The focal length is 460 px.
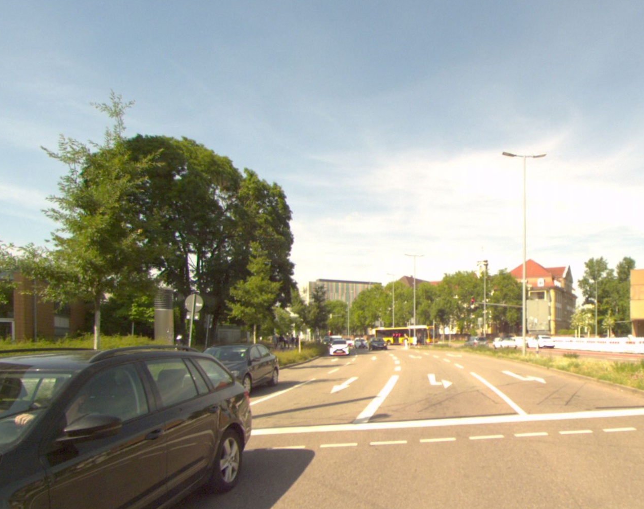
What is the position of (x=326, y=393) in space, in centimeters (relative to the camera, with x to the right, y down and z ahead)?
(18, 409, 1368)

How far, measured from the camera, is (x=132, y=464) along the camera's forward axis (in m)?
3.40

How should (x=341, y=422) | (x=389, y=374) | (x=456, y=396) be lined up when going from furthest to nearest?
(x=389, y=374), (x=456, y=396), (x=341, y=422)

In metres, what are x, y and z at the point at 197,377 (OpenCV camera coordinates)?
(-1.18, 1.25, 4.95)

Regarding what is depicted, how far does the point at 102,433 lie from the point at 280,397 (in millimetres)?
10002

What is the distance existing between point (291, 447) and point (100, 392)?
4.09 m

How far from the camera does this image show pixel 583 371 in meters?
14.6

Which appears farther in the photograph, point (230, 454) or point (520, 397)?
point (520, 397)

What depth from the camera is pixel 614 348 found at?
113 feet

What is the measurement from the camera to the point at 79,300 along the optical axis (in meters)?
12.9

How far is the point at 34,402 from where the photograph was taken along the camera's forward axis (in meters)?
3.34

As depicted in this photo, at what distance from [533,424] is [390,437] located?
255 centimetres

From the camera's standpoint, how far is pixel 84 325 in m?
42.9

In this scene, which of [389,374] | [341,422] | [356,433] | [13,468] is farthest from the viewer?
[389,374]

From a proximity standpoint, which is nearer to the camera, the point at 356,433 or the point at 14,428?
the point at 14,428

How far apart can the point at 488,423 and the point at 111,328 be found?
43872mm

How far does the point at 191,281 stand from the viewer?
42.8 meters

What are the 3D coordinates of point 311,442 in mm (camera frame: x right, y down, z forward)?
(-140, 2926, 7150)

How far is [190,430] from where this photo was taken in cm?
421

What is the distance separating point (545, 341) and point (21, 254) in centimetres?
4472

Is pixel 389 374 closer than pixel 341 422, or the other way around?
pixel 341 422

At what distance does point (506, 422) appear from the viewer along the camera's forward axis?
7545mm

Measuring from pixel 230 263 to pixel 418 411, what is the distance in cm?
3647
